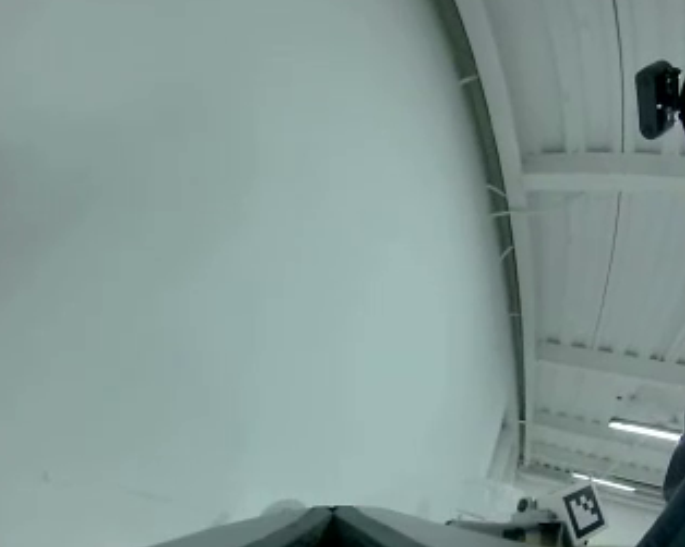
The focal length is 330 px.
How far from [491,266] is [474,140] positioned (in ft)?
2.562

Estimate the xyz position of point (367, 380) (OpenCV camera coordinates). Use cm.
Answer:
(6.9, 28.6, 85.4)

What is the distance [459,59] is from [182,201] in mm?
1587

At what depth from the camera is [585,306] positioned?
7.698 feet

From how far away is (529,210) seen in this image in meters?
1.808

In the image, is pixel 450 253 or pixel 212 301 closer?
pixel 212 301

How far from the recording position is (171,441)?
41.5cm

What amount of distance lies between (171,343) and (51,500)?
0.889 feet

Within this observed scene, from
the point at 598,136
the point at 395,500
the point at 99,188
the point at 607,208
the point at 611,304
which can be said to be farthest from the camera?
the point at 611,304

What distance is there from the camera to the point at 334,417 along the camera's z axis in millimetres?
739

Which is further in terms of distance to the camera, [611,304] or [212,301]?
[611,304]

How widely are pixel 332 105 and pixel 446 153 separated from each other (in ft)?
2.413

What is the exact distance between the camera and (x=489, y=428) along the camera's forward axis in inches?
94.52

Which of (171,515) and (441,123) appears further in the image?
(441,123)

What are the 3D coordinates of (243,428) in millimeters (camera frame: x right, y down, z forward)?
(-178, 270, 524)

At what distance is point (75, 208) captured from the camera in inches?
13.41

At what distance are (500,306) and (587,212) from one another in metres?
0.882

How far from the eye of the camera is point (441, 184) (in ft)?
4.175

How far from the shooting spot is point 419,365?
1144mm

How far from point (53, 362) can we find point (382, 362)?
78.6 centimetres

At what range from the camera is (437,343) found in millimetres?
1276

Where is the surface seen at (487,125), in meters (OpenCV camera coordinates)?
(0.756, -0.807, 1.682)

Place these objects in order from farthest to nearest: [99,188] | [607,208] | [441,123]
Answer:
[607,208], [441,123], [99,188]
